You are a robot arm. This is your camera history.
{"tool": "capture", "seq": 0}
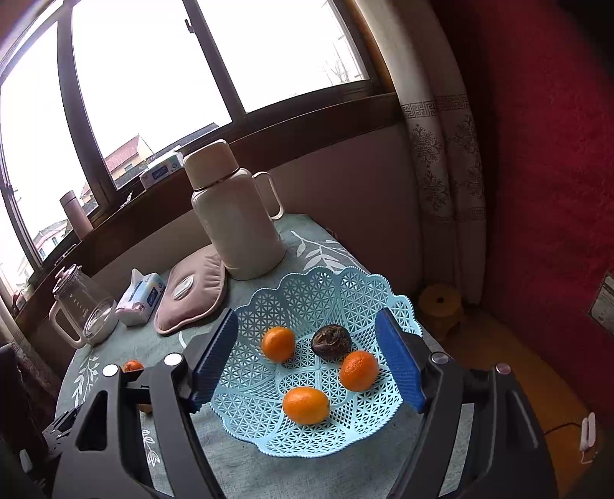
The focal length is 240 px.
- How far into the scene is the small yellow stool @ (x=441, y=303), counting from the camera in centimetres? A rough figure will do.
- I'd say 86 centimetres.
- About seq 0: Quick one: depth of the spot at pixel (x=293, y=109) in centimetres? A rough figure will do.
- Somewhere near 67 centimetres.
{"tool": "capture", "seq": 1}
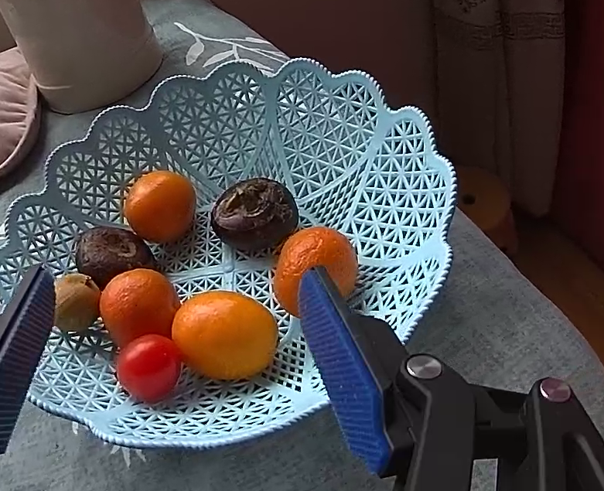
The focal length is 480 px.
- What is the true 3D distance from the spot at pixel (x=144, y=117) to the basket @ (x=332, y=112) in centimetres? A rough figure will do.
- That's roughly 11 centimetres.
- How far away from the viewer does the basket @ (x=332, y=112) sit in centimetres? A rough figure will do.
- The depth is 25 centimetres.
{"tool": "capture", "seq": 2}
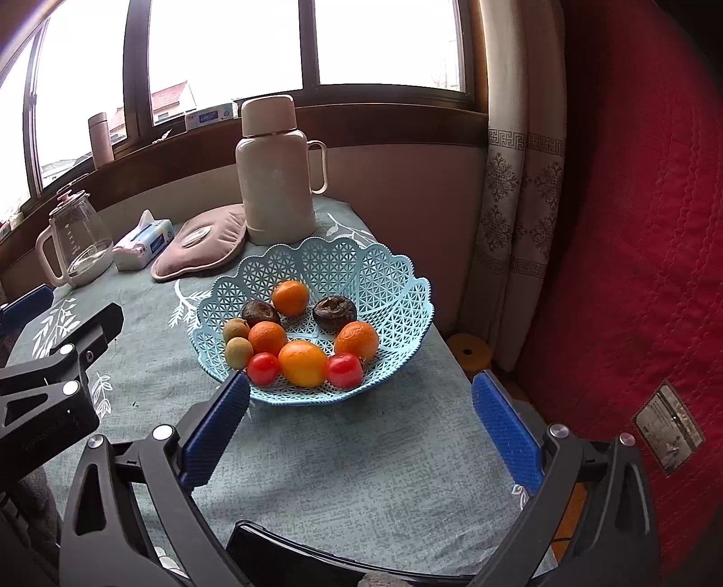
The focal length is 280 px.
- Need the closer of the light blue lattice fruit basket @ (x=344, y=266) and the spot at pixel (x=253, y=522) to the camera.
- The nearer one is the spot at pixel (x=253, y=522).
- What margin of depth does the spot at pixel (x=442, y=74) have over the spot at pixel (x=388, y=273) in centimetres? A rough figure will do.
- 38 centimetres behind.
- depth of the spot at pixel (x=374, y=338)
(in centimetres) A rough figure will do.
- It's roughly 23 centimetres from the lens.
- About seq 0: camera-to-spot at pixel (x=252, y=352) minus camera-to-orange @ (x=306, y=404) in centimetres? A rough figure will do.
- Around 9 centimetres, I think.
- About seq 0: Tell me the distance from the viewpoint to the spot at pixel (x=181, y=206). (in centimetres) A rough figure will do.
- Estimated at 58 centimetres.
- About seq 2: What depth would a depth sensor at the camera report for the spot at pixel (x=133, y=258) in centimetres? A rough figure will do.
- Its depth is about 39 centimetres.
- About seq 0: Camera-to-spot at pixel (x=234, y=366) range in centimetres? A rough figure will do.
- Approximately 24 centimetres.
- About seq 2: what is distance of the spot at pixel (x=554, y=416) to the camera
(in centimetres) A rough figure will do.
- Around 77 centimetres.
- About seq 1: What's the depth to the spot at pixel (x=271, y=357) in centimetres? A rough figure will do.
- 19 centimetres.
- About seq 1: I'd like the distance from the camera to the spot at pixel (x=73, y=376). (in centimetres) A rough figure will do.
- Looks like 18 centimetres.
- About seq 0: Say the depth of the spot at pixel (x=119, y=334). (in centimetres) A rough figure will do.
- It's 40 centimetres away.
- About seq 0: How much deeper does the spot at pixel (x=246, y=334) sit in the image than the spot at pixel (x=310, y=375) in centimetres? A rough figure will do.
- The spot at pixel (x=246, y=334) is 4 centimetres farther back.
